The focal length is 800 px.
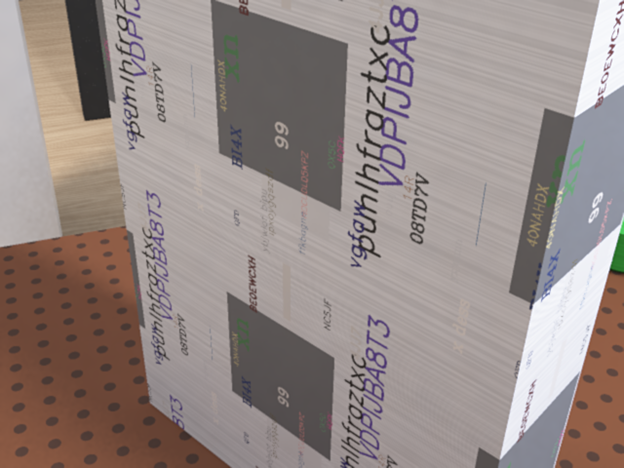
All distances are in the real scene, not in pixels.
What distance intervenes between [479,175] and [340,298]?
7.8 centimetres

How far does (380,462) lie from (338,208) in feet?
0.33

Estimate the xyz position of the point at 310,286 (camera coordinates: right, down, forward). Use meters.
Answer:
(-0.001, 0.018, 0.276)

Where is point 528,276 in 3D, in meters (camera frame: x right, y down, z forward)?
(0.057, 0.011, 0.209)

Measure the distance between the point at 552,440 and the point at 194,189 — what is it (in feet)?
0.53

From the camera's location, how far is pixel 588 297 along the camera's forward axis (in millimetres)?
251

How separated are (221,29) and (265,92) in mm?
25

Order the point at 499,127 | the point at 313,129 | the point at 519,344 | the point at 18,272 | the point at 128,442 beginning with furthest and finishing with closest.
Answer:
the point at 18,272, the point at 128,442, the point at 313,129, the point at 519,344, the point at 499,127

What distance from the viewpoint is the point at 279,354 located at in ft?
1.01

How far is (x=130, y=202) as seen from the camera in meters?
0.34

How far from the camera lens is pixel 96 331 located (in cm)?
45.7

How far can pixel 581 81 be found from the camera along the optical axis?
6.97 inches

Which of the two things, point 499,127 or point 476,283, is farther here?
point 476,283

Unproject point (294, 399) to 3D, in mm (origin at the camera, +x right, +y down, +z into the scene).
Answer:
(-7, 65, 313)

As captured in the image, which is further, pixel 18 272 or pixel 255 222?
pixel 18 272

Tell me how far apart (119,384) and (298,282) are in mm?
183

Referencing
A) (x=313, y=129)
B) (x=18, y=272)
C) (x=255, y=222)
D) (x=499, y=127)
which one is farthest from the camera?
(x=18, y=272)

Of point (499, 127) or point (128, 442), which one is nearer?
point (499, 127)

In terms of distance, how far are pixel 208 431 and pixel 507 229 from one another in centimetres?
21.8

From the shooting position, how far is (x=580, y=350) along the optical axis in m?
0.27

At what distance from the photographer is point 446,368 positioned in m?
0.25

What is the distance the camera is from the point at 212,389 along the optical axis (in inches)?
14.06

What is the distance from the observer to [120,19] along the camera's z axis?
288mm
